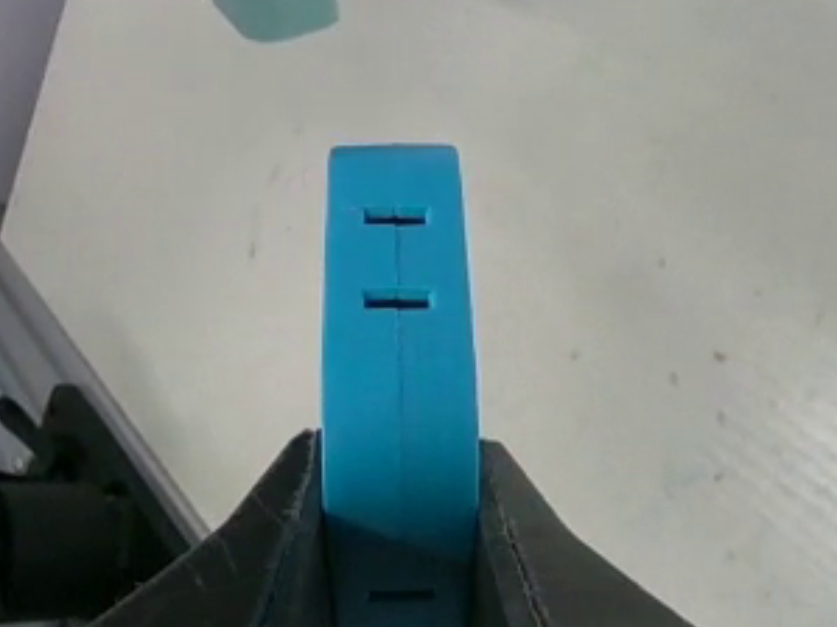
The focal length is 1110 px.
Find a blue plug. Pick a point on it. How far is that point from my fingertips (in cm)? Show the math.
Where the fingertips would meet: pixel (404, 466), depth ≈ 14.9 cm
Blue plug: pixel (398, 320), depth ≈ 12.3 cm
Ahead = object depth - fingertip depth = 12.3 - 14.9 = -2.6 cm
Right of the fingertips ≈ 0.0 cm
Down from the fingertips ≈ -1.9 cm
Straight-line distance = √(ahead² + right² + down²) = √((-2.6)² + 0.0² + (-1.9)²) = 3.2 cm
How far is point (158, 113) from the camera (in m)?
0.540
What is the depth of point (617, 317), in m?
0.322
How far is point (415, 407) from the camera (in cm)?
11.8
